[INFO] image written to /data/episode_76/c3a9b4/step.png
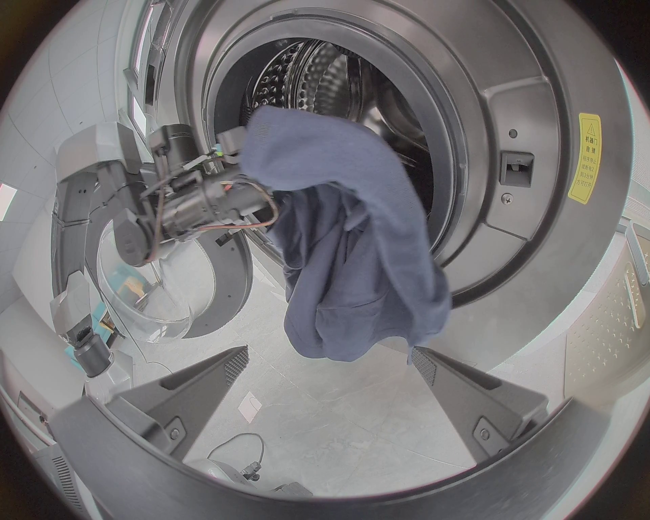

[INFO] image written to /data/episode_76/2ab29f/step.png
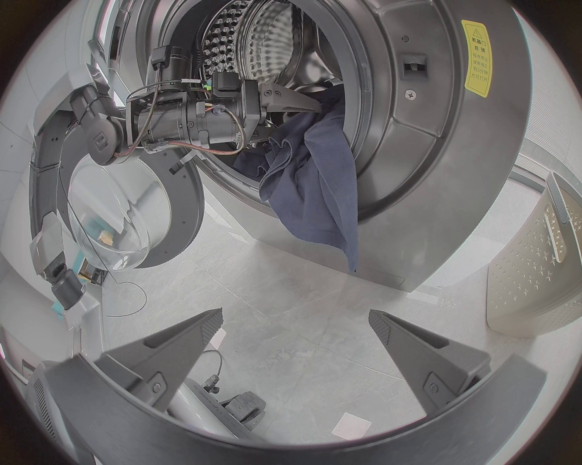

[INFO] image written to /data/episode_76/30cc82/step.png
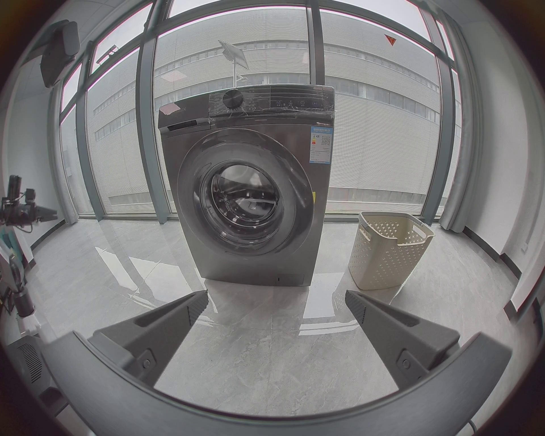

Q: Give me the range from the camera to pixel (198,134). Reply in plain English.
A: By my estimate, pixel (198,134) is 40.2 cm from the camera.
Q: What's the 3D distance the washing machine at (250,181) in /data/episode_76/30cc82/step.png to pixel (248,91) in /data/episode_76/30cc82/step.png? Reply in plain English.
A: The Euclidean distance from the washing machine at (250,181) in /data/episode_76/30cc82/step.png to pixel (248,91) in /data/episode_76/30cc82/step.png measures 28.5 cm.
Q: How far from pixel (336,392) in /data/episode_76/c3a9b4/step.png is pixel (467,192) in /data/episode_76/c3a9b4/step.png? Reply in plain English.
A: The actual distance between pixel (467,192) in /data/episode_76/c3a9b4/step.png and pixel (336,392) in /data/episode_76/c3a9b4/step.png is close to 52.3 cm.
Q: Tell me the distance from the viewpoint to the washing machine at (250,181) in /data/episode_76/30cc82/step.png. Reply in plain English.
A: The washing machine at (250,181) in /data/episode_76/30cc82/step.png is at a depth of 49.6 cm.
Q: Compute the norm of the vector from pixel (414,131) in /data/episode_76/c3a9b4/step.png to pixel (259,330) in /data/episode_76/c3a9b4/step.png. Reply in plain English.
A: The distance from pixel (414,131) in /data/episode_76/c3a9b4/step.png to pixel (259,330) in /data/episode_76/c3a9b4/step.png is 83.2 cm.
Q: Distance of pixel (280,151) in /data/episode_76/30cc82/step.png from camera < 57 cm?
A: yes
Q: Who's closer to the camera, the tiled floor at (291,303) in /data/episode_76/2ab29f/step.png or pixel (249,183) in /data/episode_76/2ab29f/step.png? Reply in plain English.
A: Out of the tiled floor at (291,303) in /data/episode_76/2ab29f/step.png and pixel (249,183) in /data/episode_76/2ab29f/step.png, closest to the camera is pixel (249,183) in /data/episode_76/2ab29f/step.png.
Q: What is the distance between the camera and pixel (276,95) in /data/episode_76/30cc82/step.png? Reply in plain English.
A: The estimated depth of pixel (276,95) in /data/episode_76/30cc82/step.png from the camera is 34.2 cm.
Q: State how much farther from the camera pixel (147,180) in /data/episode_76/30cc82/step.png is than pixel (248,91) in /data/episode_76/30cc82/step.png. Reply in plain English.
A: From the camera, pixel (147,180) in /data/episode_76/30cc82/step.png is more distant than pixel (248,91) in /data/episode_76/30cc82/step.png by 76.5 cm.
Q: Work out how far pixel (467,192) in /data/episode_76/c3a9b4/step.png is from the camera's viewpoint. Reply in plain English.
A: The distance from the camera to pixel (467,192) in /data/episode_76/c3a9b4/step.png is 9.3 cm.
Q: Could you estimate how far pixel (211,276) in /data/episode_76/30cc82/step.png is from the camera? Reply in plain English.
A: The z-distance from the camera to pixel (211,276) in /data/episode_76/30cc82/step.png is 70.9 cm.
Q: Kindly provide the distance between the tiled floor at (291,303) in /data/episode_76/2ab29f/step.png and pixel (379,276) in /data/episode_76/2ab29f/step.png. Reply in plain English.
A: Measured in 3D, the distance from the tiled floor at (291,303) in /data/episode_76/2ab29f/step.png to pixel (379,276) in /data/episode_76/2ab29f/step.png is 27.1 cm.
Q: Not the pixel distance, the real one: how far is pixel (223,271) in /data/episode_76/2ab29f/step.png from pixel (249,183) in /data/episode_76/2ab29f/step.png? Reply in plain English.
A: Measured in 3D, the distance from pixel (223,271) in /data/episode_76/2ab29f/step.png to pixel (249,183) in /data/episode_76/2ab29f/step.png is 48.1 cm.
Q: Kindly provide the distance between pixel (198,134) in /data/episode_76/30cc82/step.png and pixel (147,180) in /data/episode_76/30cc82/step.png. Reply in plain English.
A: Pixel (198,134) in /data/episode_76/30cc82/step.png and pixel (147,180) in /data/episode_76/30cc82/step.png are 118.0 cm apart.
